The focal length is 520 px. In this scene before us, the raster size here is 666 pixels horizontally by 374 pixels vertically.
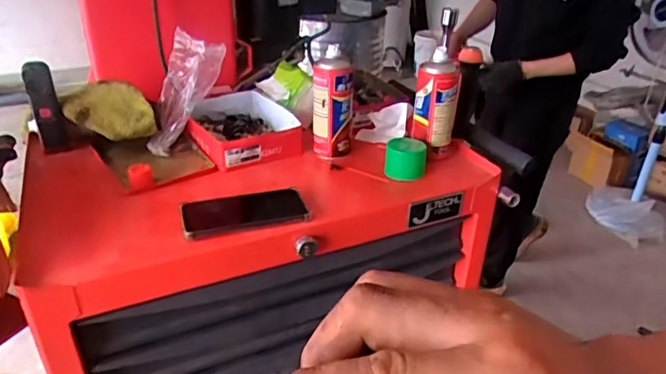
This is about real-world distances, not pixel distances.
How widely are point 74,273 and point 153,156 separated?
0.948 feet

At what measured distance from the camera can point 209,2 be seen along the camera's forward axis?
101.2cm

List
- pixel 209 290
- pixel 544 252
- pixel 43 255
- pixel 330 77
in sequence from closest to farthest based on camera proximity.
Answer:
pixel 43 255
pixel 209 290
pixel 330 77
pixel 544 252

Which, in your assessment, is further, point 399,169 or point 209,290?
point 399,169

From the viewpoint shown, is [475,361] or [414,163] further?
[414,163]

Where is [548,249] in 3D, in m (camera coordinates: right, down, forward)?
(0.985, 0.284, 2.373)

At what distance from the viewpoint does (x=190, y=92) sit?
2.812 ft

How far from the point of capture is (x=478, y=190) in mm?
810

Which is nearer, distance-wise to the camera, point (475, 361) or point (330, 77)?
point (475, 361)

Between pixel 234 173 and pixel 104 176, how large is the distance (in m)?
0.193

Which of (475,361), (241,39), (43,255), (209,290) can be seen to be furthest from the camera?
(241,39)

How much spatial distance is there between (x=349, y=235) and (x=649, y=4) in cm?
234.6

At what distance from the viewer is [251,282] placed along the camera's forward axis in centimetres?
70.7

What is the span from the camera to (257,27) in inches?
42.90

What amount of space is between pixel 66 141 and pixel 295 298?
475mm

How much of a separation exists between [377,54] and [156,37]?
6.383 ft

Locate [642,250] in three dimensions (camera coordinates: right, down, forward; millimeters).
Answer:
(1482, 307, 2485)

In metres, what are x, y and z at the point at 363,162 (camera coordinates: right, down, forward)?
(0.050, -0.040, 0.846)

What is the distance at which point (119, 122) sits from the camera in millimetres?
826

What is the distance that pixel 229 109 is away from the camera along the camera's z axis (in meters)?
1.010

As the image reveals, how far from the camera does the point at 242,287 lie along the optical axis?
705mm

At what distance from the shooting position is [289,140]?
0.857 meters

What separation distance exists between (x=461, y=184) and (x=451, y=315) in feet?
2.063
